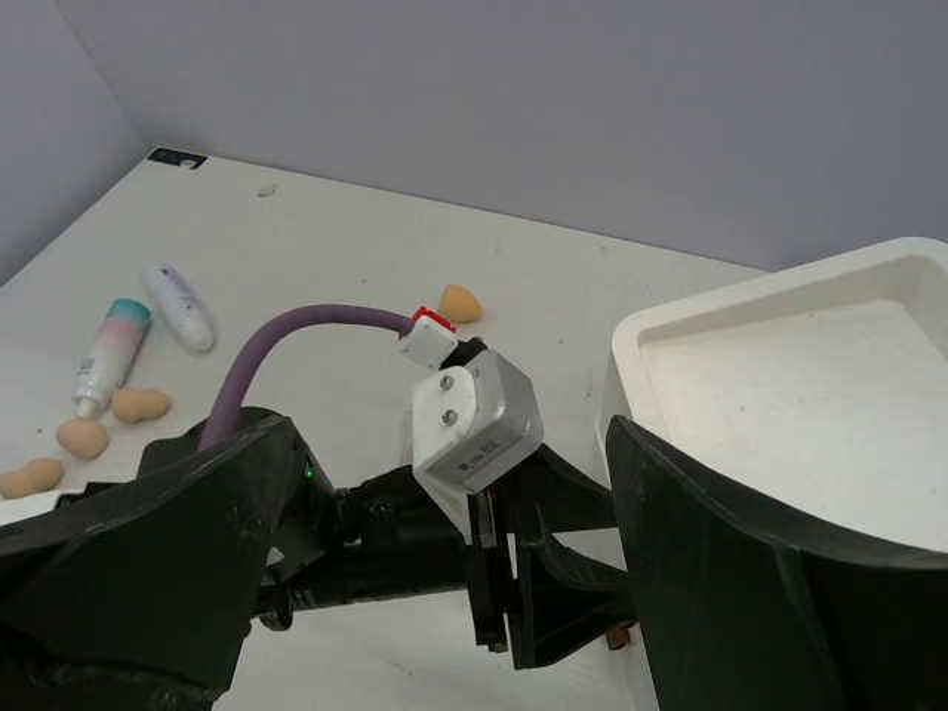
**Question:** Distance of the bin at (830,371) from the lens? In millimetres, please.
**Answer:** about 321 millimetres

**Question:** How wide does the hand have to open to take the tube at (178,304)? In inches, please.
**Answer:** about 1.8 inches

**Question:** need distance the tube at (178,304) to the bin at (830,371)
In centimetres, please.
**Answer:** about 67.6 centimetres

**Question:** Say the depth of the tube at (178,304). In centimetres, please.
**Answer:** about 69.7 centimetres

